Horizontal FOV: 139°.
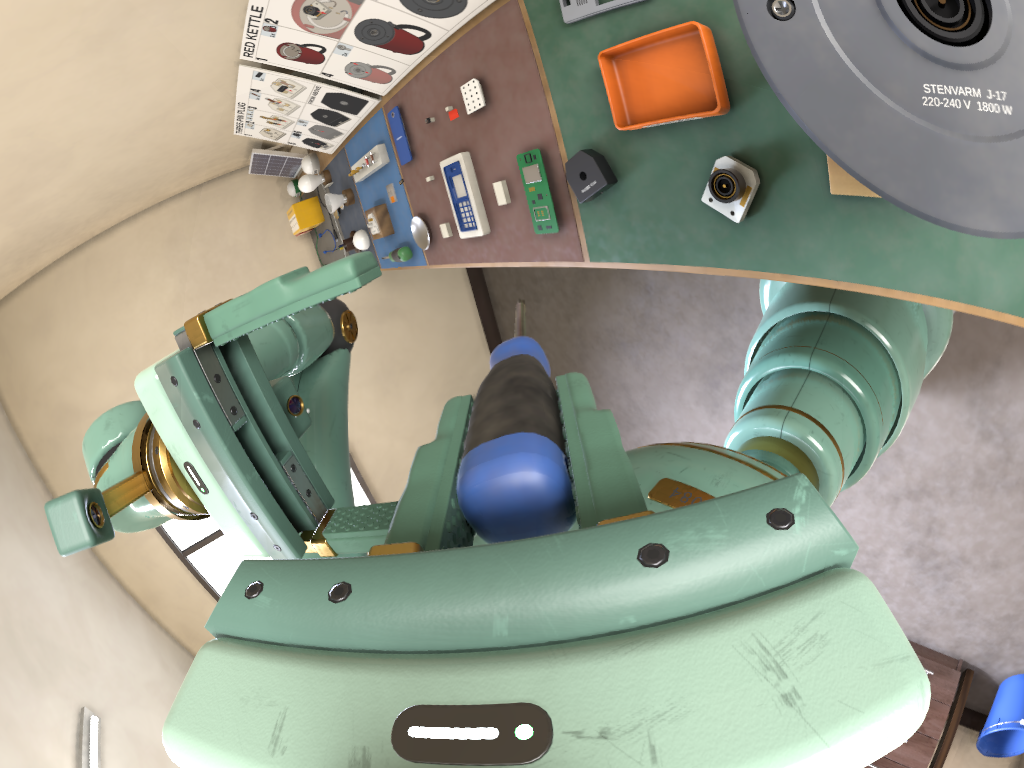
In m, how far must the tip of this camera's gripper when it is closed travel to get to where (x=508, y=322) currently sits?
2.10

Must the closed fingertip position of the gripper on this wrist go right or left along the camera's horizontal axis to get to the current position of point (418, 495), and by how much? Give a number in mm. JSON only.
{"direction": "left", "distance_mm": 26}

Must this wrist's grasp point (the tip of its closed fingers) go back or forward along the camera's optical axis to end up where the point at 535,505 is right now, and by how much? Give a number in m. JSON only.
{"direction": "back", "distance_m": 0.055}

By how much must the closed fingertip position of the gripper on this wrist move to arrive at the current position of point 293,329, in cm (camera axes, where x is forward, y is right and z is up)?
(21.1, -21.1, 6.1)

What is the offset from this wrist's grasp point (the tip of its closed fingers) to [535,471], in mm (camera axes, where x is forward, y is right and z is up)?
(-55, 3, -12)

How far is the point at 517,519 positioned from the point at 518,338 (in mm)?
94

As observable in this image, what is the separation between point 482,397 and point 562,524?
0.05m

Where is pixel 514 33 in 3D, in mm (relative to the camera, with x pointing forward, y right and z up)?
(389, 3, 427)

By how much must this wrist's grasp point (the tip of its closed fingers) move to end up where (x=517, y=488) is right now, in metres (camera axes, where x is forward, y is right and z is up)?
(-0.055, -0.001, -0.016)

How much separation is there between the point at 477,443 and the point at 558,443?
0.02 m

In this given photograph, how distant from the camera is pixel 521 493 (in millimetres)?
97

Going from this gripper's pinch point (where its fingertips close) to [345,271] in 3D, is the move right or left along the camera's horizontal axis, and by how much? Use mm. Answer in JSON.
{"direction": "left", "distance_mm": 56}

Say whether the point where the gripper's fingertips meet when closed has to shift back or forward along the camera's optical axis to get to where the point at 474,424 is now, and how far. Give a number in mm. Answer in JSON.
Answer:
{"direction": "back", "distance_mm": 31}

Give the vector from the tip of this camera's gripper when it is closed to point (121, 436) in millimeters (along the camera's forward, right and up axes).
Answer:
(19, -233, -22)

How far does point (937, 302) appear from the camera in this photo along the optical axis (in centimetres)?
20.3

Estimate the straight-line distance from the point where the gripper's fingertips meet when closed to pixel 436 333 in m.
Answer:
2.03

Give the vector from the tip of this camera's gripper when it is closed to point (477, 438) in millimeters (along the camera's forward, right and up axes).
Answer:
(-39, -12, -6)

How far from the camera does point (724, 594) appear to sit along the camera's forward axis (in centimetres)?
4.5

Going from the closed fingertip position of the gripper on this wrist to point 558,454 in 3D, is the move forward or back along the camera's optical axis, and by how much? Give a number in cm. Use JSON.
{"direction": "back", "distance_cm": 4.7}

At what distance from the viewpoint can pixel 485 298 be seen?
7.351 feet
